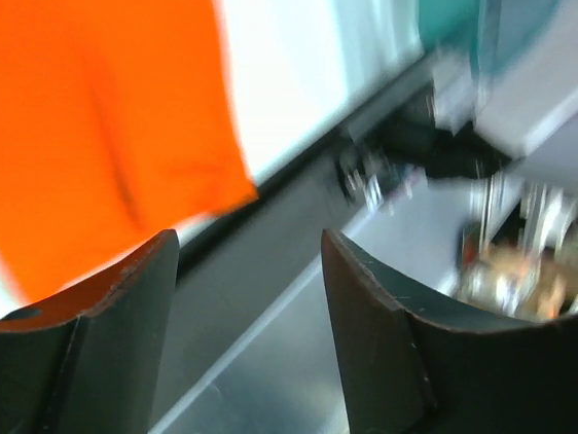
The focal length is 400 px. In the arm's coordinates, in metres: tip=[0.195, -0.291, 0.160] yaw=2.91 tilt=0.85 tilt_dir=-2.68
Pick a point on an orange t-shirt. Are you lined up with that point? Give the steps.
Orange t-shirt: pixel (76, 117)
Spot straight below the gripper: (92, 147)
Error right in the image ≈ -0.007 m
Error up in the image ≈ 0.020 m
Image right, in the arm's axes = (cos(yaw), sin(yaw)) = (cos(2.91), sin(2.91)) = (-0.973, 0.230)
Image up, in the arm's axes = (-sin(yaw), cos(yaw)) = (-0.230, -0.973)
Move = error right × image right + error up × image up = -0.007 × (-0.973, 0.230) + 0.020 × (-0.230, -0.973) = (0.002, -0.021) m
New position = tip + move = (0.195, -0.291) + (0.002, -0.021) = (0.197, -0.312) m
Length of the move = √(0.002² + (-0.021)²) = 0.021 m
Lined up (within 0.02 m)? 0.021 ≥ 0.02, so no
